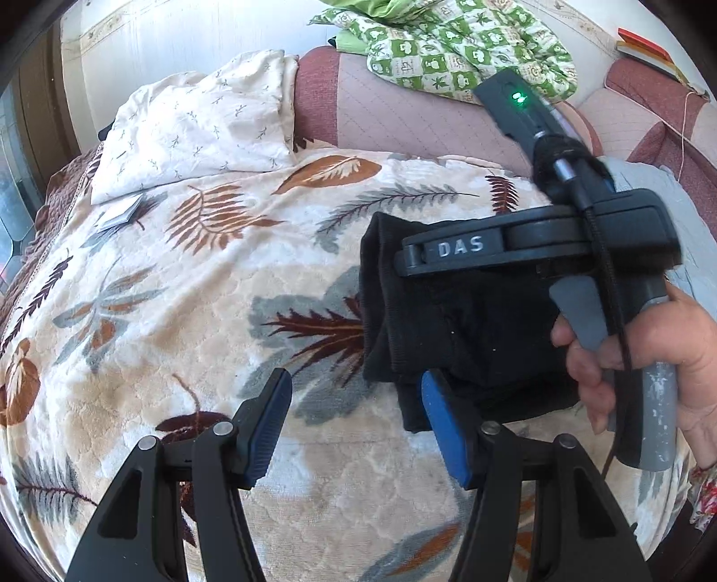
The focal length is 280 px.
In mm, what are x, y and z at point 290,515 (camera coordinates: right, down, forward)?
(-39, 125, 121)

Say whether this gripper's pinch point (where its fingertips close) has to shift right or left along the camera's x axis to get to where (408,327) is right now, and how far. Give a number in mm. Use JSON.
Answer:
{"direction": "right", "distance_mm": 32}

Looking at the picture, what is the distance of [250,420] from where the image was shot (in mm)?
80

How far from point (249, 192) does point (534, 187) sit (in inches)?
19.89

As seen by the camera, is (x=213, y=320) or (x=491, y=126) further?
(x=491, y=126)

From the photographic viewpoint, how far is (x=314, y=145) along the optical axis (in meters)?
0.44

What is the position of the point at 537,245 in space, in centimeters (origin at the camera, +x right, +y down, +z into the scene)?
(7.0, -2.2, 8.8)

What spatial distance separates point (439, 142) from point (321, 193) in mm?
284

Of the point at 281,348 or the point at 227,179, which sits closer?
the point at 281,348

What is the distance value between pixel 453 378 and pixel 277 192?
313mm

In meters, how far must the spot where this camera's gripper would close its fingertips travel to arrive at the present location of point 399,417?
0.06

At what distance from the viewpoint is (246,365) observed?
185mm

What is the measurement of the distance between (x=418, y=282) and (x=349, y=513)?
153 mm

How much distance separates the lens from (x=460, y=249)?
0.388 feet

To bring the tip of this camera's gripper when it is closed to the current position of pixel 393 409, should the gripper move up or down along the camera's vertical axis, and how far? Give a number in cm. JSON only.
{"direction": "down", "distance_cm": 3.7}

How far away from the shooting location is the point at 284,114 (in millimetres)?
392

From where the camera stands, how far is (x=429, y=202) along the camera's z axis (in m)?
0.34

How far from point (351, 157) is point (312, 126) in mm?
115

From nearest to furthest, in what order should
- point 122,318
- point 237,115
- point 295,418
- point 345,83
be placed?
point 295,418 → point 122,318 → point 237,115 → point 345,83

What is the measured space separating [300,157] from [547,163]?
0.41m

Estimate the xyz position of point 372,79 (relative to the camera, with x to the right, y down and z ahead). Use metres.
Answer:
(0.028, -0.398, 0.376)

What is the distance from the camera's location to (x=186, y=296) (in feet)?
0.69

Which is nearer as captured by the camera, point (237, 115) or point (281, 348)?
point (281, 348)

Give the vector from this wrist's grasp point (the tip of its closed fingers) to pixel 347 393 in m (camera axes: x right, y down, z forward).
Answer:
(-0.006, 0.027, 0.046)

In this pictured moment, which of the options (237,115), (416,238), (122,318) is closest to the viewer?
(416,238)

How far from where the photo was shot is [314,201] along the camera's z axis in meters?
0.32

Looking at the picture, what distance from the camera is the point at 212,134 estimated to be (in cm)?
32.0
